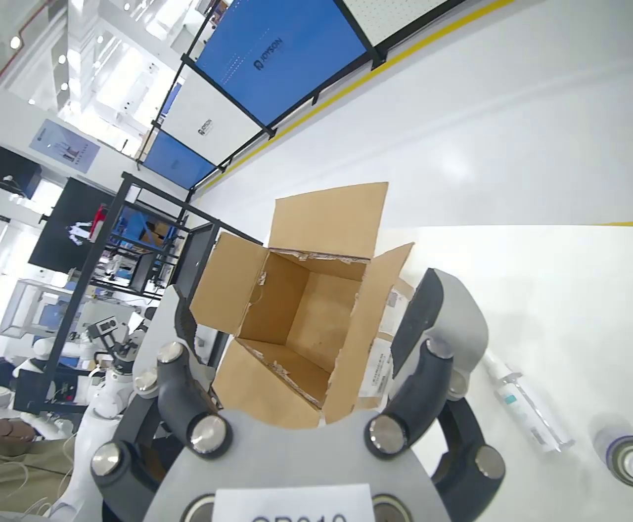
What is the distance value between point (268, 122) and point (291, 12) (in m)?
1.24

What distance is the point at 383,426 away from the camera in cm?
5.7

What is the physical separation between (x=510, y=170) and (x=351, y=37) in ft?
5.82

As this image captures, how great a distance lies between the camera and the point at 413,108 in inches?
57.90

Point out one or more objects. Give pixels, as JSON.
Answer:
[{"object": "round can", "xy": [616, 453]}]

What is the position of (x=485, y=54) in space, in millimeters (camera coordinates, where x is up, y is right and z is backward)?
(1198, 1002, -1210)

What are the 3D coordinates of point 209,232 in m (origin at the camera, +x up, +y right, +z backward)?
(0.125, -0.412, -0.973)

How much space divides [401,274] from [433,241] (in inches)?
3.58

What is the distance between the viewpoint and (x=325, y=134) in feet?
6.94

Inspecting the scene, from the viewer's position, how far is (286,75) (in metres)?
2.23

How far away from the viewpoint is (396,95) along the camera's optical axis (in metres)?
1.63

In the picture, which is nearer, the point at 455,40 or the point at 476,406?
the point at 476,406

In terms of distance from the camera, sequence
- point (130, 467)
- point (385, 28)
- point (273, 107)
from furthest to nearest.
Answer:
1. point (273, 107)
2. point (385, 28)
3. point (130, 467)

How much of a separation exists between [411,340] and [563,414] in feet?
1.22

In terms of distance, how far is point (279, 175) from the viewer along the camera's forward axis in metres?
2.45

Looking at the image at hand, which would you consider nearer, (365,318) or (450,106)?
(365,318)

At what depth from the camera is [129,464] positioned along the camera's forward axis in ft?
0.20

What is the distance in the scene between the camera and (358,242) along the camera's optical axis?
1.228 feet
